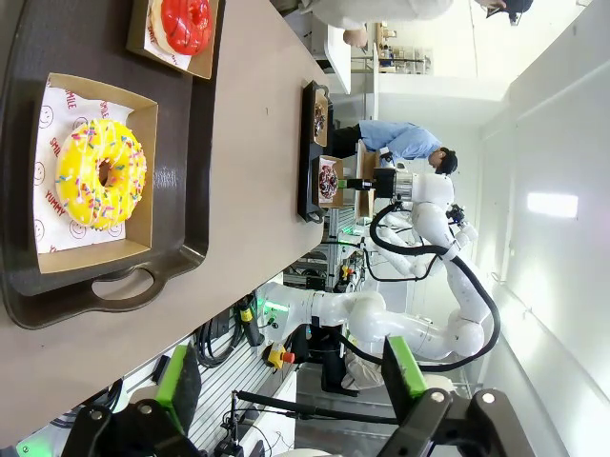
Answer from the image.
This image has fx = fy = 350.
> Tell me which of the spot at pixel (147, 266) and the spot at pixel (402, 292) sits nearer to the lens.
The spot at pixel (147, 266) is nearer the lens.
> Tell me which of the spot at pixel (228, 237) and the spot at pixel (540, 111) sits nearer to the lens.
The spot at pixel (228, 237) is nearer the lens.
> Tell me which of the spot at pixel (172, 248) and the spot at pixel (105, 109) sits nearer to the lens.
The spot at pixel (105, 109) is nearer the lens.
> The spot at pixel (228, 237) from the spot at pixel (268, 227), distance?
approx 7.3 in
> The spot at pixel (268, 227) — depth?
The spot at pixel (268, 227) sits about 29.0 in away.
